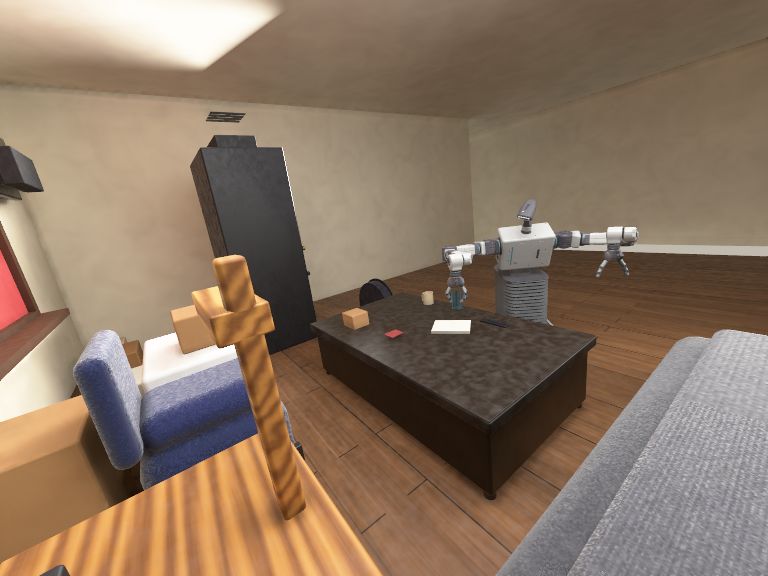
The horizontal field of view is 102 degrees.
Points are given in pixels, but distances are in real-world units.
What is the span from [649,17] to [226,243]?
4852 mm

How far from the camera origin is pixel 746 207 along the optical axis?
4736 mm

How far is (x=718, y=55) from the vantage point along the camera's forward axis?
15.025 ft

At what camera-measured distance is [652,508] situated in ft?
2.729

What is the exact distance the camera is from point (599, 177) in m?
6.128

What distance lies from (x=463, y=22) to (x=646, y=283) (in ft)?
11.739

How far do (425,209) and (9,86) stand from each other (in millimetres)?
5414

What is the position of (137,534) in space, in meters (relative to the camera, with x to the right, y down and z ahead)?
(-0.531, 0.531, 0.668)

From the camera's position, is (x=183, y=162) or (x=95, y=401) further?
(x=183, y=162)

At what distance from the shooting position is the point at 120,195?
3.435 metres

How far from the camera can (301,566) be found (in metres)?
0.565

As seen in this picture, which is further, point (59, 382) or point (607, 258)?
point (59, 382)

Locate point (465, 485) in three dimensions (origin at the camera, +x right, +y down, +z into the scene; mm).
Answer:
(389, 943, 1481)

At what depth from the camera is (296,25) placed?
256.5cm

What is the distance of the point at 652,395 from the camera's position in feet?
4.678

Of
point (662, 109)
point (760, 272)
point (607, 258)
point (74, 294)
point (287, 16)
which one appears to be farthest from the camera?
point (662, 109)

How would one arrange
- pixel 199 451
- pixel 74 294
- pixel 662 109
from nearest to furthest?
pixel 199 451 → pixel 74 294 → pixel 662 109

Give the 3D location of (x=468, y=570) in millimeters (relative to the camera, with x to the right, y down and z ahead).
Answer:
(312, 1042, 1145)

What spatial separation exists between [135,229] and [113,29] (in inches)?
76.61

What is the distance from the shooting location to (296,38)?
2.752 meters

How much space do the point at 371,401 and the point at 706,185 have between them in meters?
6.511

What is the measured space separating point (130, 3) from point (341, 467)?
3.263 m

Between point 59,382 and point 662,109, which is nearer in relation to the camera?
point 59,382
